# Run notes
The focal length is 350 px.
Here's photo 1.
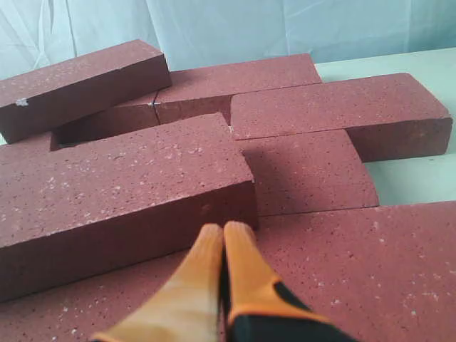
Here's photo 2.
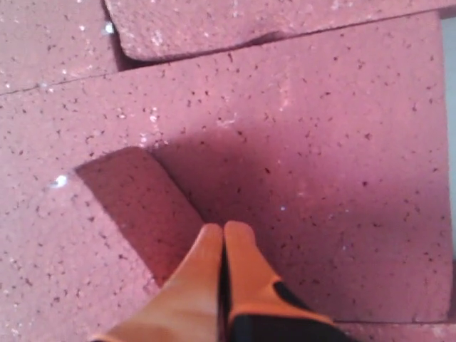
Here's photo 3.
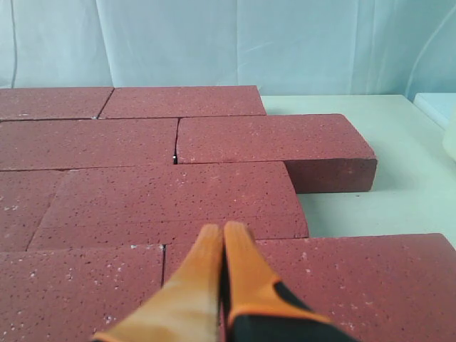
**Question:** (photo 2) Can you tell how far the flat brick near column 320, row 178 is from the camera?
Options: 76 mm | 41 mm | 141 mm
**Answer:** 141 mm

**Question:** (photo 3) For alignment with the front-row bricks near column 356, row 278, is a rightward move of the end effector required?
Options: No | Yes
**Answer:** Yes

